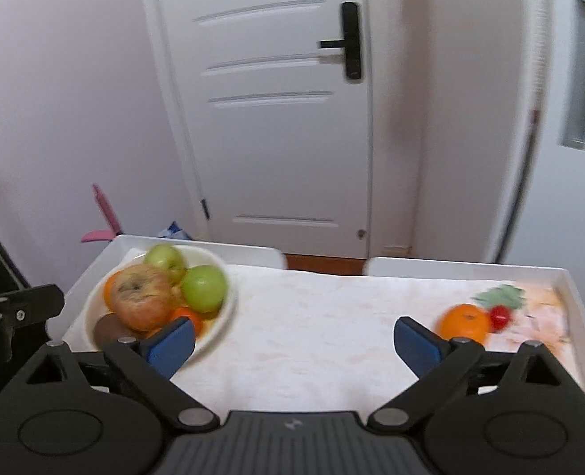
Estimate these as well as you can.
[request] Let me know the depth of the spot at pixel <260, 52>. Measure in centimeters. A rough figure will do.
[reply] 107
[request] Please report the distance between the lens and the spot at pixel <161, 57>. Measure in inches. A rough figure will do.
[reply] 44
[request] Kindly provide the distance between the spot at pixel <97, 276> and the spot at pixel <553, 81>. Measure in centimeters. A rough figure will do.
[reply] 67
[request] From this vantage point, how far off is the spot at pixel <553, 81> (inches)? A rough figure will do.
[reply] 11
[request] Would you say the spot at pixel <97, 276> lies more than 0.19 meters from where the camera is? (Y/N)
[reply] Y
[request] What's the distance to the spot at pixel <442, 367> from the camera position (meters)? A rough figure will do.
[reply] 0.07
